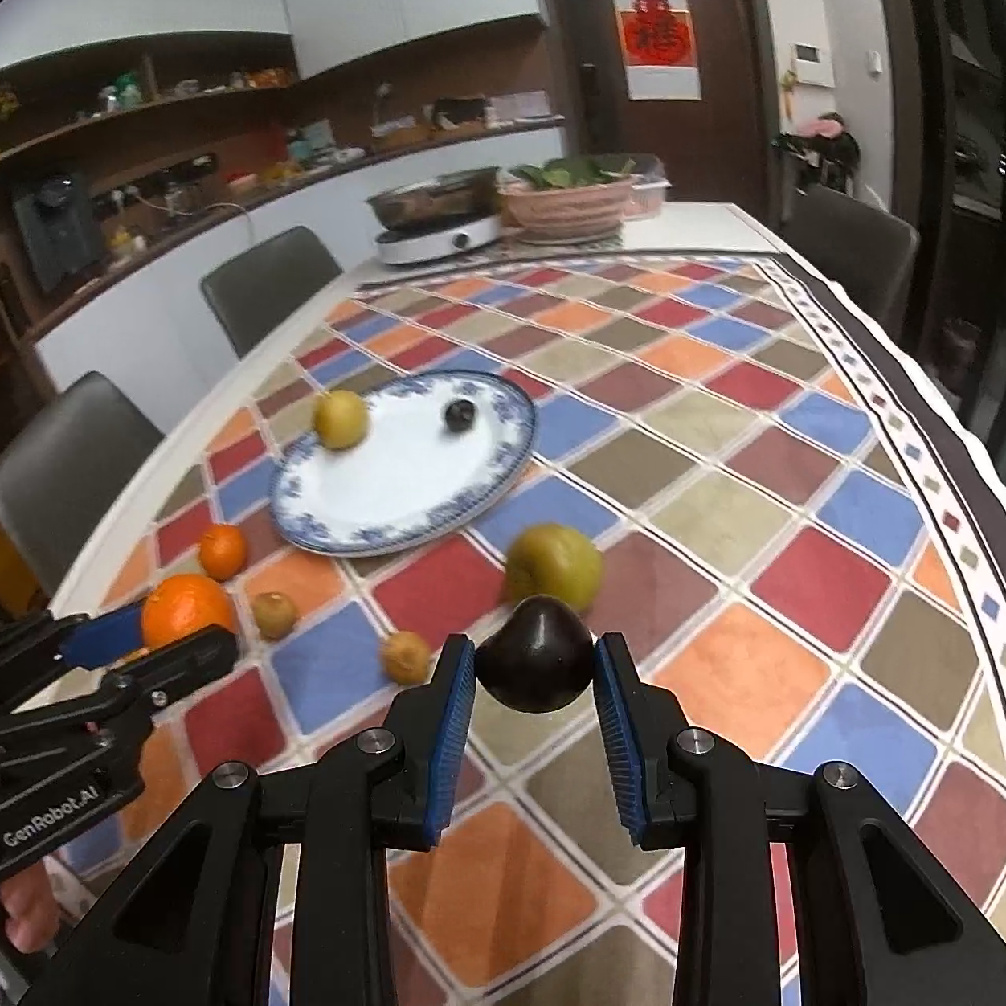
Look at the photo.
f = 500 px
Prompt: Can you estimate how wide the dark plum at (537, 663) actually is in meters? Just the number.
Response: 0.03

